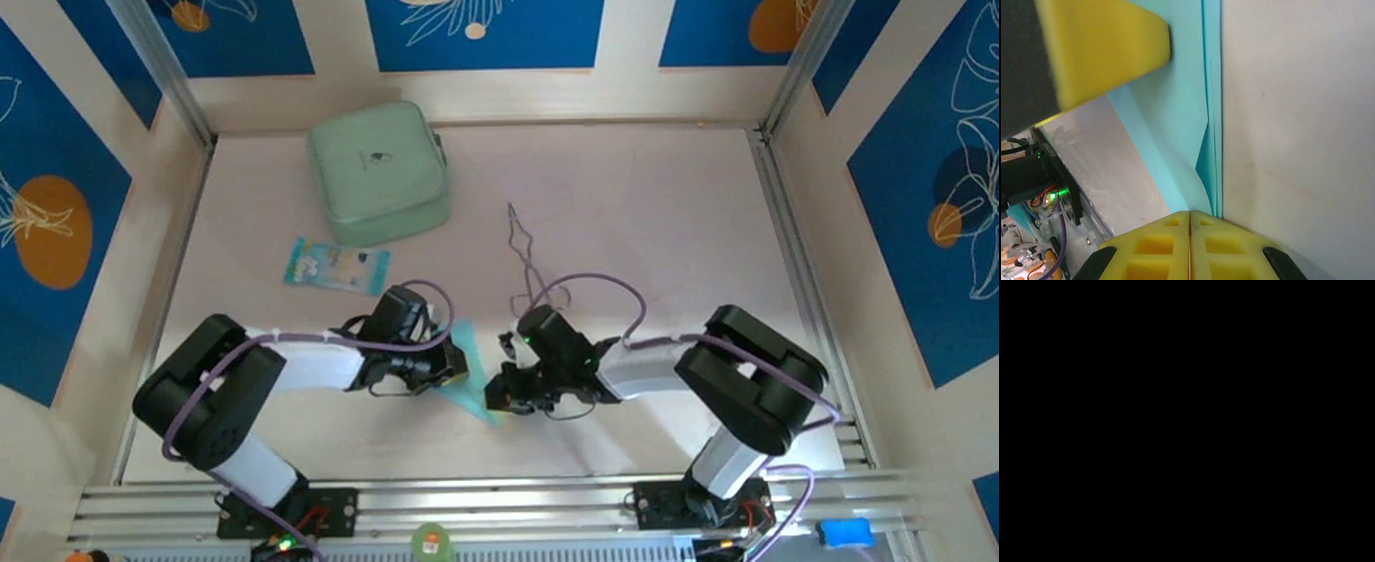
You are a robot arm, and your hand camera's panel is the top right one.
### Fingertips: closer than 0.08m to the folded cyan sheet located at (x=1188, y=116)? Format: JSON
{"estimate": true}

